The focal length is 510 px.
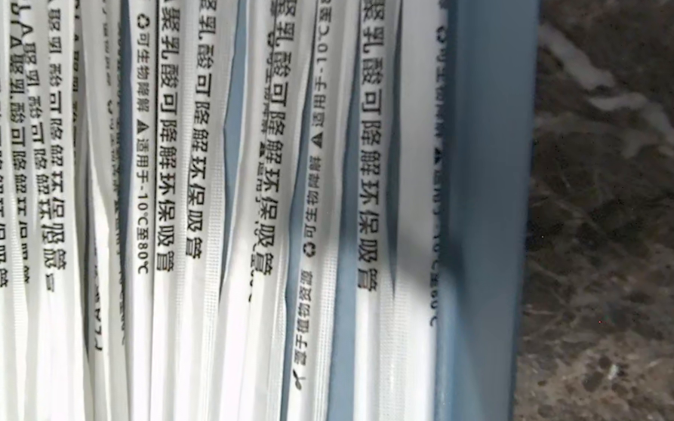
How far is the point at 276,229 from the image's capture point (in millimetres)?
147

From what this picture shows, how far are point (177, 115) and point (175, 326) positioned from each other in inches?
2.46

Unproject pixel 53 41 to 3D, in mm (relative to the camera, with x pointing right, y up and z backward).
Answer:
(-86, 48, -139)

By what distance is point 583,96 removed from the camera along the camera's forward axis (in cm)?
14.3

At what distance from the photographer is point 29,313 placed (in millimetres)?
159

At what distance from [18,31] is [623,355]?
7.85 inches

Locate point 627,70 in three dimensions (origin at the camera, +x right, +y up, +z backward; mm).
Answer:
(69, 33, -141)

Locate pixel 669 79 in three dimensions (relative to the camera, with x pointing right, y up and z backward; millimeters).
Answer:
(77, 30, -140)

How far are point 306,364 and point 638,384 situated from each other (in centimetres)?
8.6

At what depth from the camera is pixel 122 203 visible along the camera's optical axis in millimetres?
157

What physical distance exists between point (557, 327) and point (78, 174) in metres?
0.146

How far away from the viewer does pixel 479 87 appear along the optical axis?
0.437ft

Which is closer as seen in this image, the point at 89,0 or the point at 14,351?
the point at 89,0

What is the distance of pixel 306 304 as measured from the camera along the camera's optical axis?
0.490 feet

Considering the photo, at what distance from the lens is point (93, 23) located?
0.459ft

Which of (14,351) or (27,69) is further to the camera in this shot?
(14,351)

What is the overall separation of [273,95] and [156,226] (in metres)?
0.054

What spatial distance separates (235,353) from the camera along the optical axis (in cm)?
15.5

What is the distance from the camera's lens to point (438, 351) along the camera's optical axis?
0.497ft

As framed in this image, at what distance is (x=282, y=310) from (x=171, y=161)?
53mm
